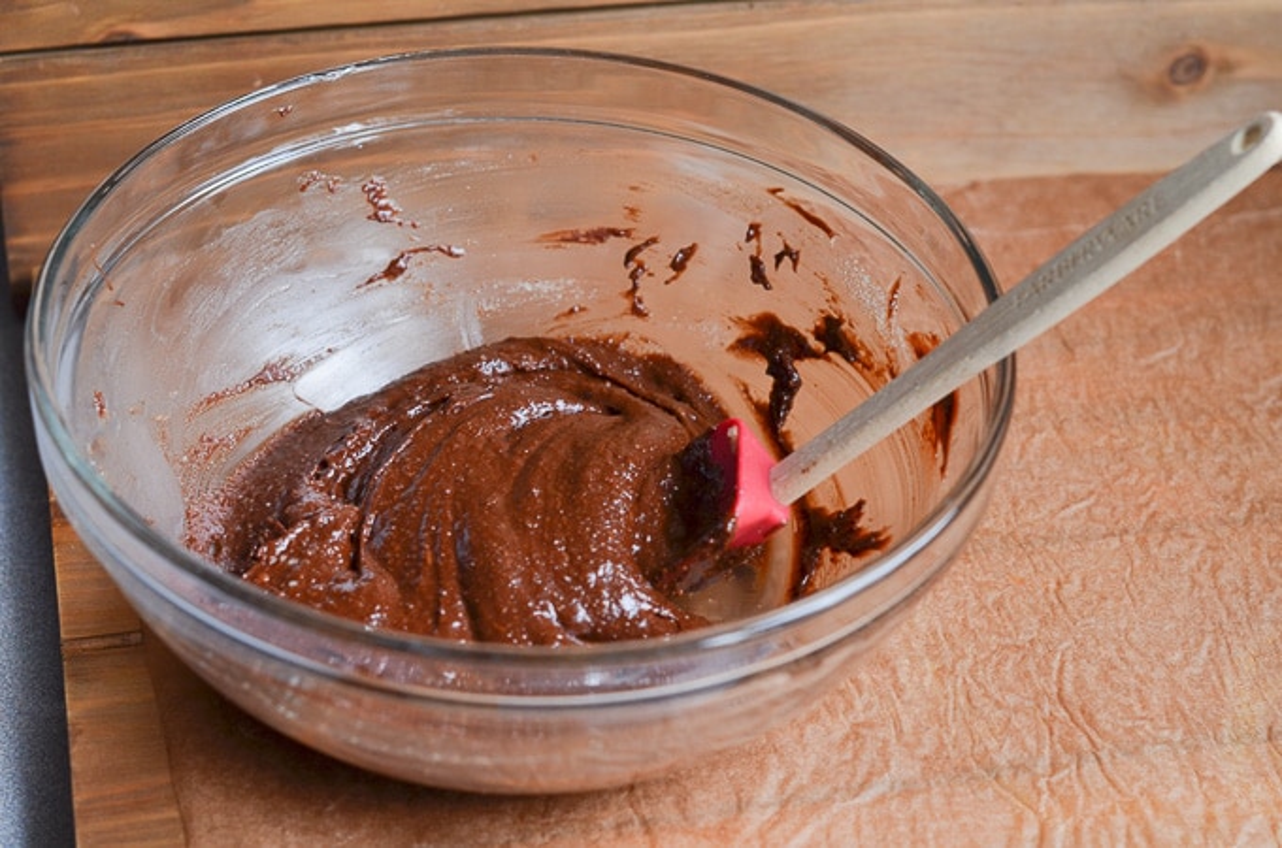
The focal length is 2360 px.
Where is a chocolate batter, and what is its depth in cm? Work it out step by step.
Location: (483, 498)
Endpoints: (189, 532), (704, 481)
Size in the image = √((704 - 189)² + (532 - 481)²) = 518 px
True size ≈ 13.9 cm
Depth = focal length × true size / size in the image = 2360 × 13.9 / 518 = 63.3 cm
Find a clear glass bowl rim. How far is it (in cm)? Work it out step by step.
Location: (508, 651)
Endpoints: (32, 379), (1005, 432)
Size in the image = √((1005 - 32)² + (432 - 379)²) = 974 px
True size ≈ 22.4 cm
Depth = focal length × true size / size in the image = 2360 × 22.4 / 974 = 54.3 cm
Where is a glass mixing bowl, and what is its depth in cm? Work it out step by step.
Location: (472, 260)
Endpoints: (27, 358), (1007, 389)
Size in the image = √((1007 - 27)² + (389 - 358)²) = 980 px
True size ≈ 27.5 cm
Depth = focal length × true size / size in the image = 2360 × 27.5 / 980 = 66.2 cm
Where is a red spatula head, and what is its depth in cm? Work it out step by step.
Location: (747, 483)
Endpoints: (730, 419), (762, 541)
Size in the image = √((762 - 730)² + (541 - 419)²) = 126 px
True size ≈ 3.4 cm
Depth = focal length × true size / size in the image = 2360 × 3.4 / 126 = 63.7 cm
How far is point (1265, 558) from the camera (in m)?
0.671
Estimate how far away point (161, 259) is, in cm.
64.9
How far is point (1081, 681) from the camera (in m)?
0.634
